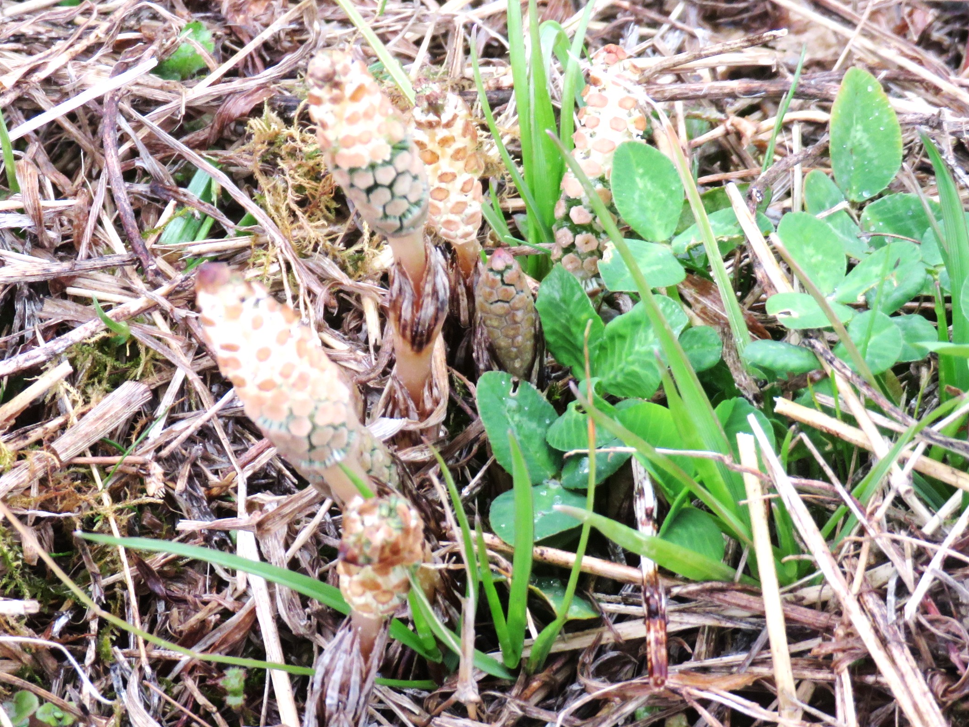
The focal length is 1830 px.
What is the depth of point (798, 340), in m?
0.278
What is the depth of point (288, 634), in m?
0.284
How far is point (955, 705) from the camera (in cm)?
26.3
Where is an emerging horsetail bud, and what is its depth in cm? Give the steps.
Location: (388, 210)
Opposite edges: (340, 51), (438, 409)
Apparent size = √((438 − 340)² + (409 − 51)²) = 371 px
True size ≈ 5.0 cm
Depth = focal length × true size ÷ apparent size = 1830 × 5.0 ÷ 371 = 24.7 cm
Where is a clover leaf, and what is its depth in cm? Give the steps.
Location: (863, 138)
Opposite edges: (860, 68), (865, 200)
Apparent size = √((865 − 860)² + (200 − 68)²) = 132 px
True size ≈ 2.1 cm
Depth = focal length × true size ÷ apparent size = 1830 × 2.1 ÷ 132 = 29.1 cm
